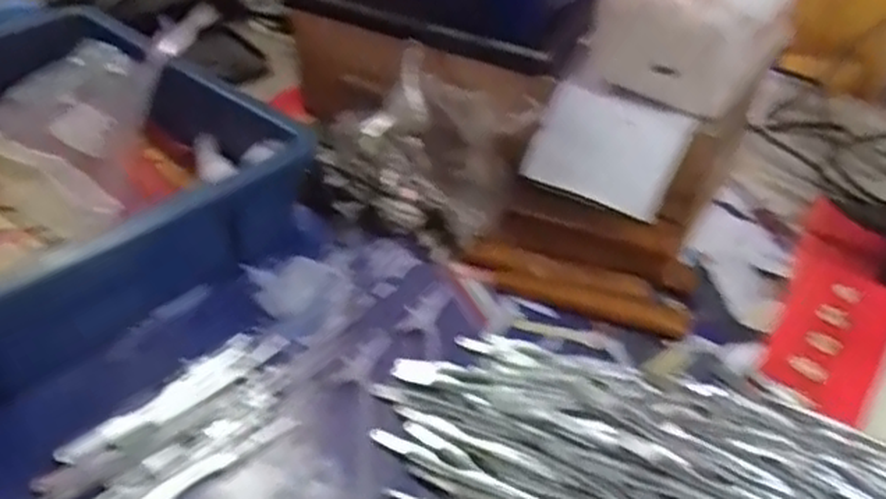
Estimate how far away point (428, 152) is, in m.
0.49
